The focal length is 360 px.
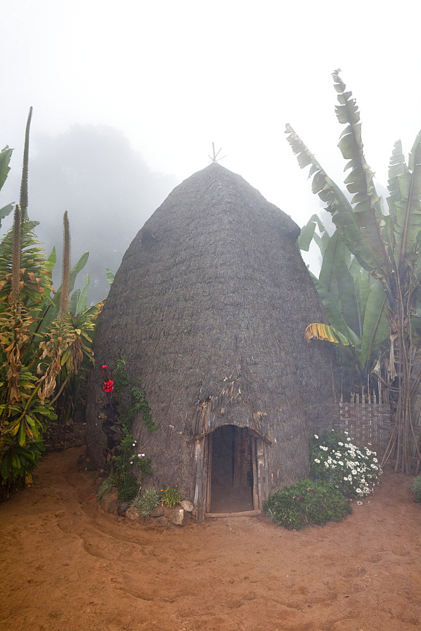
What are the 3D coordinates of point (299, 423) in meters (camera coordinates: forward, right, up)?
(6.84, 1.66, -2.03)

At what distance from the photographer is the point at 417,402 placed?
312 inches

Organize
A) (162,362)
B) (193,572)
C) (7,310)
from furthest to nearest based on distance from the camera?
(162,362) → (7,310) → (193,572)

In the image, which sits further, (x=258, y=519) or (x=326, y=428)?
(x=326, y=428)

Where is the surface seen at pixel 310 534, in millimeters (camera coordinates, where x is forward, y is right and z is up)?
(5488, 1504, -3289)

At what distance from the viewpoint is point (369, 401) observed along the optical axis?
8484mm

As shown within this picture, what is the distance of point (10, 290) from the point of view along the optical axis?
574 centimetres

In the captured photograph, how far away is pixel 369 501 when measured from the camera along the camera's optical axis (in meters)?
6.54

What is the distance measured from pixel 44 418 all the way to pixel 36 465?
4.37 feet

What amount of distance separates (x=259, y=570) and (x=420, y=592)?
1840 mm

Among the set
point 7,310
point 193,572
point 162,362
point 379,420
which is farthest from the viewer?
point 379,420

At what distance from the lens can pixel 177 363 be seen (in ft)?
21.7

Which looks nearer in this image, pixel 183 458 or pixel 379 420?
pixel 183 458

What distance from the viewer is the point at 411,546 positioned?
5.23 meters

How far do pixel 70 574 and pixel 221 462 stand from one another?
476 centimetres

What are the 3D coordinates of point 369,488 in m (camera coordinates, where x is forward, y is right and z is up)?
(6.87, 2.99, -3.25)

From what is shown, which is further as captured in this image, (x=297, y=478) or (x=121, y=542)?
(x=297, y=478)

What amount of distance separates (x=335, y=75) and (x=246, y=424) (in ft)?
20.7

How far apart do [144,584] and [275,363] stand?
13.0 feet

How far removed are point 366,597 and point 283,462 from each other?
7.51 ft

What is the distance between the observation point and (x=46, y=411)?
5.79 metres

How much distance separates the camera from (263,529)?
5566 millimetres

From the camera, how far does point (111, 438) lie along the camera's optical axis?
713 cm
